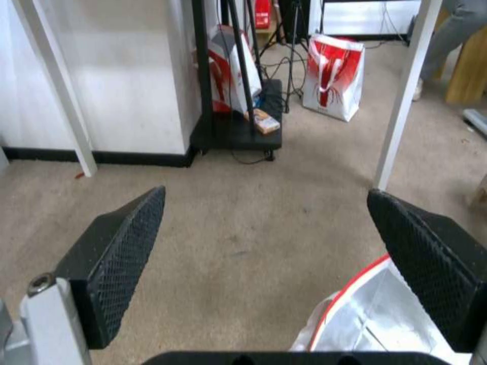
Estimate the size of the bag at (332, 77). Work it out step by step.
Physical size ~ 30.7 cm
Edge pixels: (306, 74), (362, 81)
Size in pixels = sqrt((362 - 306)**2 + (81 - 74)**2) = 56 px
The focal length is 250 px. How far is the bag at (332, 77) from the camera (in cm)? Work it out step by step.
Depth = focal length * physical size / size in pixels = 250 * 30.7 / 56 = 137.1 cm
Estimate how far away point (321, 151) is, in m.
1.162
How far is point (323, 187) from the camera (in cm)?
98.1
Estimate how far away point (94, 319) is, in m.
0.067
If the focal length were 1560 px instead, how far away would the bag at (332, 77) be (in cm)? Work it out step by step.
Depth = focal length * physical size / size in pixels = 1560 * 30.7 / 56 = 855.2 cm
